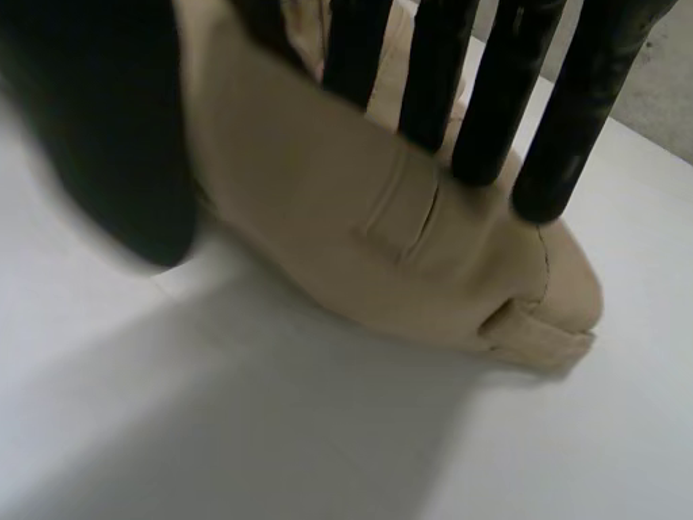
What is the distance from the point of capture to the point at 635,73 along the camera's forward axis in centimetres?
53.1

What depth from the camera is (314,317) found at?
308mm

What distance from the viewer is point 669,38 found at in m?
0.504

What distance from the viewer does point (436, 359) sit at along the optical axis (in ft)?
1.019

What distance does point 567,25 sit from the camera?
1.791 ft

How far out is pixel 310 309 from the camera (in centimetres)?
31.0

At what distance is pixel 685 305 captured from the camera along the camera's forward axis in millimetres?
386

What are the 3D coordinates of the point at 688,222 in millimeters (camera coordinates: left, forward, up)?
(-302, 458, 33)

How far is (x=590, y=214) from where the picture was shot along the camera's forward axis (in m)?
0.433

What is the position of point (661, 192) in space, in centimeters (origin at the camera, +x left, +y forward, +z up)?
(-29.1, 48.0, 6.2)

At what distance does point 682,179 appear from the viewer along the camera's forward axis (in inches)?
19.96
